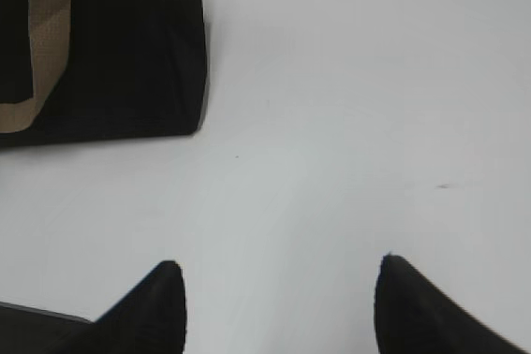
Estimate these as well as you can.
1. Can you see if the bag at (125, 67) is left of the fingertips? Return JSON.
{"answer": true}
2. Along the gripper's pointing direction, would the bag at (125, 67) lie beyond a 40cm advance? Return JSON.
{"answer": false}
